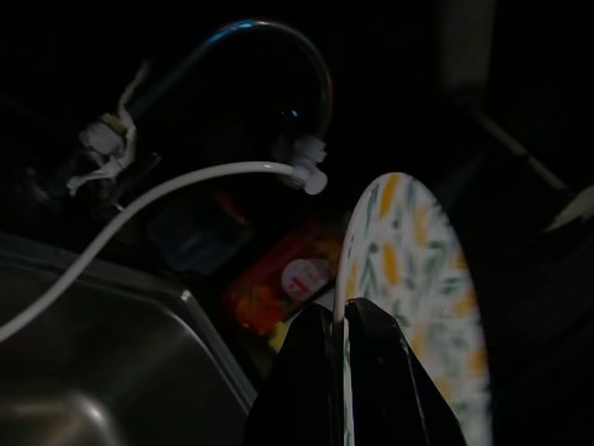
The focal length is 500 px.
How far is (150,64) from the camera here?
473 millimetres

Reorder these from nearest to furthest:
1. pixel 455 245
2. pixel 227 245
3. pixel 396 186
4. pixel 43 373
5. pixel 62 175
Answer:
pixel 396 186 < pixel 455 245 < pixel 62 175 < pixel 43 373 < pixel 227 245

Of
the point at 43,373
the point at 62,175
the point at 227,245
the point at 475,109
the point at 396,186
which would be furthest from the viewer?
the point at 475,109

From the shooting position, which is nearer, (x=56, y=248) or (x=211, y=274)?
(x=56, y=248)

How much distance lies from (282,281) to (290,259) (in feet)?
0.112

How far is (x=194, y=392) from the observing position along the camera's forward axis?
618mm

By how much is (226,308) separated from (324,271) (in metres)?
0.150

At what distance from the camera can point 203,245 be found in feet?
2.216

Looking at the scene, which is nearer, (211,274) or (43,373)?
(43,373)

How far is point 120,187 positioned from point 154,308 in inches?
8.13

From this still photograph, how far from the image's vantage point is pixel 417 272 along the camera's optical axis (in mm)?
192

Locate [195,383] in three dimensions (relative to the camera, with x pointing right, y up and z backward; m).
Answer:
(-0.130, -0.205, -0.620)

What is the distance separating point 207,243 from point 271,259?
0.313ft

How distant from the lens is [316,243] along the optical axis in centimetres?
69.4

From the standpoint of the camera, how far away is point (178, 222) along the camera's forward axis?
64.7 cm

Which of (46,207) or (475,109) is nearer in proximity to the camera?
(46,207)

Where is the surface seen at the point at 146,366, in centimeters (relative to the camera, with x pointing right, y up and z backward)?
(-19.2, -18.2, -61.8)

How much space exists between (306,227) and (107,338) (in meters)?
0.303

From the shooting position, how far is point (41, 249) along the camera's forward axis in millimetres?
449

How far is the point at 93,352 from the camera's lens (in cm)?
58.9

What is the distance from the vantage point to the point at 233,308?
69.7cm

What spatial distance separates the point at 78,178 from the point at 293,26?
23.7 cm

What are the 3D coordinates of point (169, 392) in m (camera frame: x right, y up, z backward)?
(-0.163, -0.217, -0.621)
